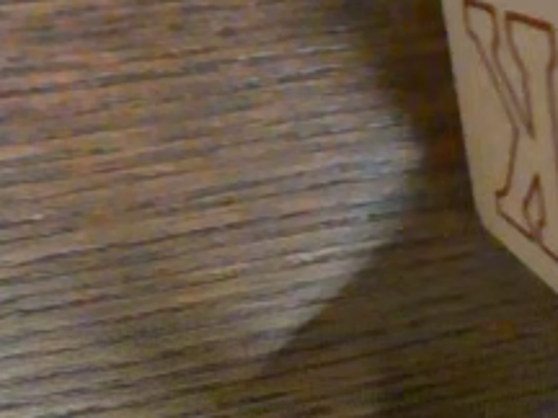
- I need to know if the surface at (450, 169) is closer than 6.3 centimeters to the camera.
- no
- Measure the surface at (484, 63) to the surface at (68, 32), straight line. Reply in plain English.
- I get 3.4 centimeters.
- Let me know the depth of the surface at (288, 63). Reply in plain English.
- Depth: 7.6 centimeters.
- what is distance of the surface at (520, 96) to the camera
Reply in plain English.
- It's 6.4 centimeters away.
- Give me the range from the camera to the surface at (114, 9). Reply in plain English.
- About 7.3 centimeters from the camera.
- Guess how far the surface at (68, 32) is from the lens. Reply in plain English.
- Roughly 7.3 centimeters.
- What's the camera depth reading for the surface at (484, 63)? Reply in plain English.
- The depth is 7.0 centimeters.
